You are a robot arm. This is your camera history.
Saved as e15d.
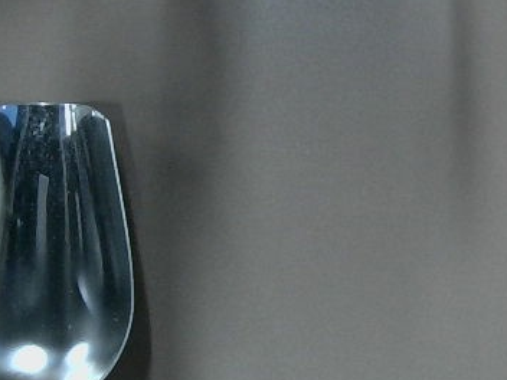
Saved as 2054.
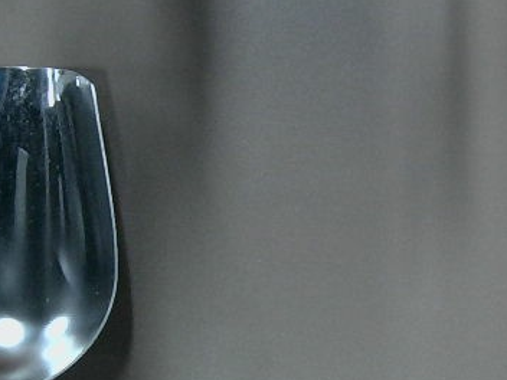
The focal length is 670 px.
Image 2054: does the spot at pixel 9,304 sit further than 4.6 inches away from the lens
yes
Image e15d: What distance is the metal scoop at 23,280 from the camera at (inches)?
roughly 11.5 inches
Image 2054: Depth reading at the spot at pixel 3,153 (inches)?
roughly 11.4 inches
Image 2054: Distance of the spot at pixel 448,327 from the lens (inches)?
roughly 12.3 inches
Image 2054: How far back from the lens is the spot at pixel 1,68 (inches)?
roughly 11.8 inches
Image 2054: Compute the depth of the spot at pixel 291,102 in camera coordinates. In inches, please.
roughly 12.6 inches
